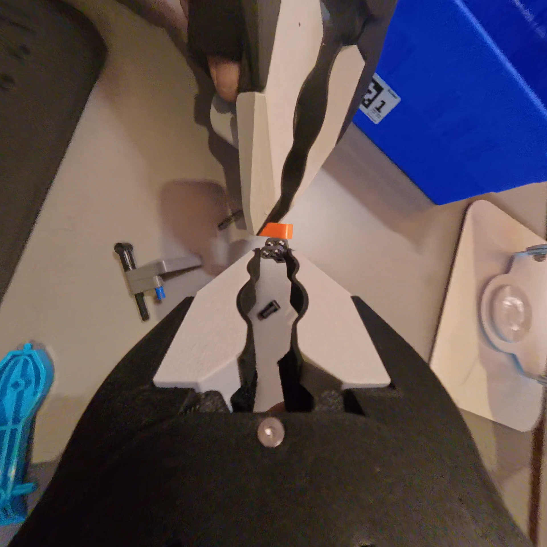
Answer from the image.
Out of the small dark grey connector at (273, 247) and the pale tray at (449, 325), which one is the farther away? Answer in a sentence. When the small dark grey connector at (273, 247) and the pale tray at (449, 325) are compared by camera distance, the farther is the pale tray.
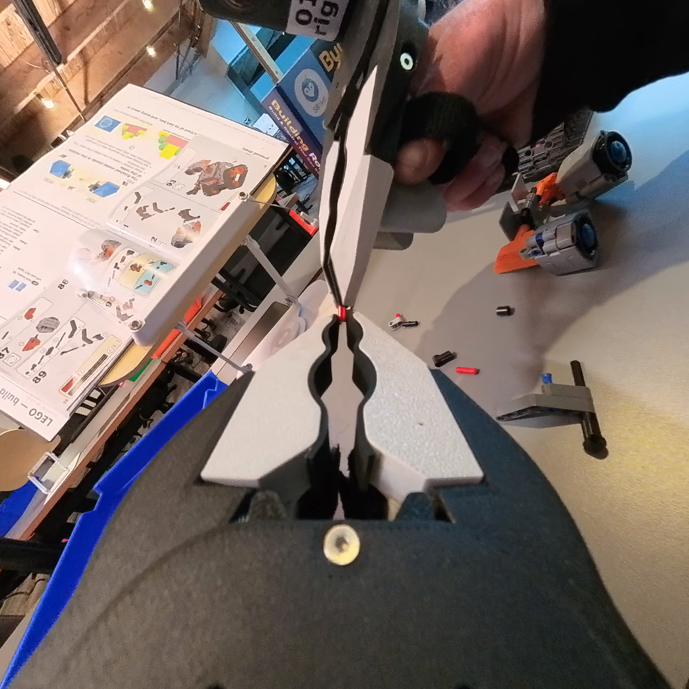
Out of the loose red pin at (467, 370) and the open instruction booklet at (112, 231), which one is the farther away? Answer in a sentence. When the loose red pin at (467, 370) and the open instruction booklet at (112, 231) are compared by camera distance, the farther is the open instruction booklet.
